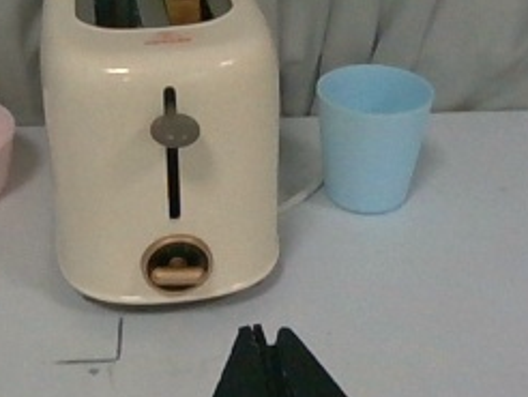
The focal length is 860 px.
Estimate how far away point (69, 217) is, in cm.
48.1
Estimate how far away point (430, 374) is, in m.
0.460
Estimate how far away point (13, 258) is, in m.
0.561
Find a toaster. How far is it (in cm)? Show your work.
Position in the image: (164, 110)
Edge pixels: (46, 123), (277, 123)
Size in the image = 277 − 46 = 231 px
Real size ≈ 12.5 cm
Distance from the camera = focal length × real size / size in the image = 860 × 12.5 / 231 = 46.5 cm
